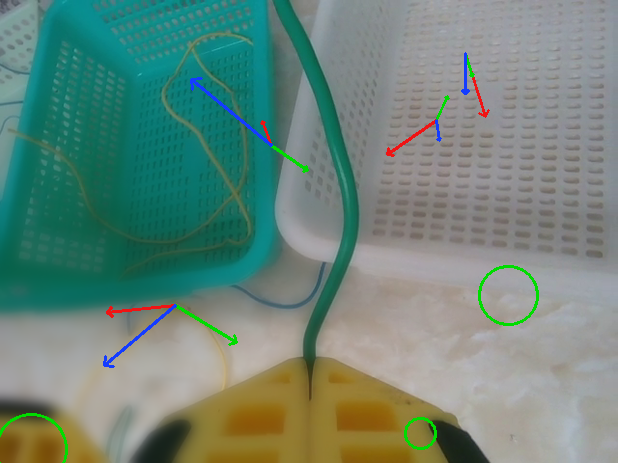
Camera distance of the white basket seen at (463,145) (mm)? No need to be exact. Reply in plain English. The depth of the white basket seen at (463,145) is 327 millimetres.
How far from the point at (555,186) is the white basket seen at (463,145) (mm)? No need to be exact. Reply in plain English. Going straight from the white basket seen at (463,145) to the point at (555,186) covers 78 millimetres.
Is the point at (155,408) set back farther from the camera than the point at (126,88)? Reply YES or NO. NO.
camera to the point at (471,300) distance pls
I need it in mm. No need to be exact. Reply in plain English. The distance from the camera to the point at (471,300) is 295 millimetres.
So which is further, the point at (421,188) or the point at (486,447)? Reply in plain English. Between the point at (486,447) and the point at (421,188), the one that lies farther from the camera is the point at (421,188).
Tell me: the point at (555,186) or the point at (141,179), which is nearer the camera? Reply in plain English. Of the point at (555,186) and the point at (141,179), the shallower in depth is the point at (555,186).
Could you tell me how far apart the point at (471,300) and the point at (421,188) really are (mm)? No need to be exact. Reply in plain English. The direct distance between the point at (471,300) and the point at (421,188) works out to 101 millimetres.
